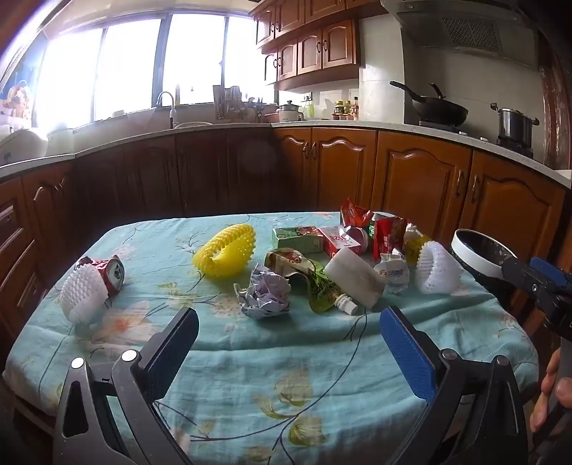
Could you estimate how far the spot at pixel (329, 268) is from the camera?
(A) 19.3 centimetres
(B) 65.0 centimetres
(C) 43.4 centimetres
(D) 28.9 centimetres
D
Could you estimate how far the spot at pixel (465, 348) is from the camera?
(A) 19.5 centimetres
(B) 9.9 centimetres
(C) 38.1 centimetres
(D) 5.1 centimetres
A
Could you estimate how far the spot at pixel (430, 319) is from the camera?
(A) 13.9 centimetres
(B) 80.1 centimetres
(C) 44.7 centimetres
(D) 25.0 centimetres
D
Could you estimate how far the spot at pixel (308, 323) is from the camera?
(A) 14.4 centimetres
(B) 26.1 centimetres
B
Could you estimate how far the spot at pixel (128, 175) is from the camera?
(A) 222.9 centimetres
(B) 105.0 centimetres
B
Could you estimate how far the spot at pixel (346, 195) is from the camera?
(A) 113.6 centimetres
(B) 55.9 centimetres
A
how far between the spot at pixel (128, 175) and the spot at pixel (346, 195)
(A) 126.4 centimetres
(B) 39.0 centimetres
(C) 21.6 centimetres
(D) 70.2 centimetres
A
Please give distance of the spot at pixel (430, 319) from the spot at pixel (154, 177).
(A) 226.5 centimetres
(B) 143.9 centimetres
B
